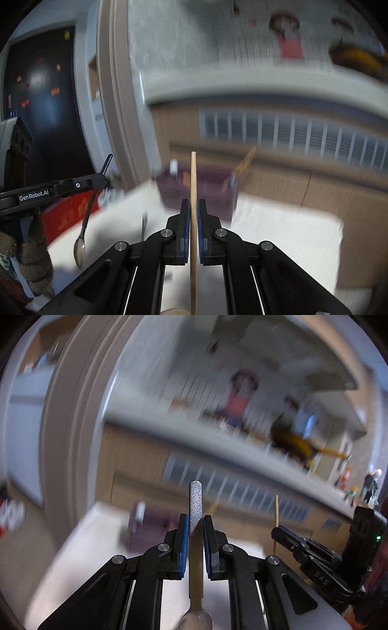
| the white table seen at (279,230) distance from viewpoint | 10.4 inches. |
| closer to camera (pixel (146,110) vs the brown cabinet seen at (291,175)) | The brown cabinet seen at (291,175). |
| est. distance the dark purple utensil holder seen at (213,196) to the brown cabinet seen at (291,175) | 7.7 inches. |
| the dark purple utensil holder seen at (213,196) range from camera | 11.2 inches. |
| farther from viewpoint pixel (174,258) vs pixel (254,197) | Pixel (254,197). |
